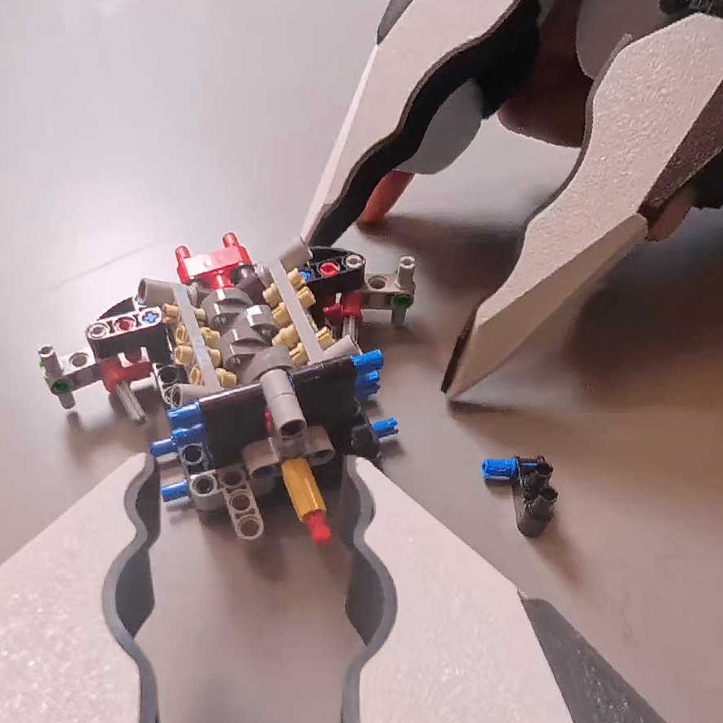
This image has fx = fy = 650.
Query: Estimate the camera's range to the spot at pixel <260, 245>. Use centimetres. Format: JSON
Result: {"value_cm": 26.1}
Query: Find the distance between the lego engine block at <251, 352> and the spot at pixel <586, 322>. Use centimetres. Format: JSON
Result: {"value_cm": 11.8}
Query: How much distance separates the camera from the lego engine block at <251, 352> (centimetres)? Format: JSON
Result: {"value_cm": 17.9}
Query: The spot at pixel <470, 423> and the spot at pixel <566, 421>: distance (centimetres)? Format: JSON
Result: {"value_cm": 2.8}
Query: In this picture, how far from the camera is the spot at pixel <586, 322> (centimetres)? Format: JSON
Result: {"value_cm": 24.0}
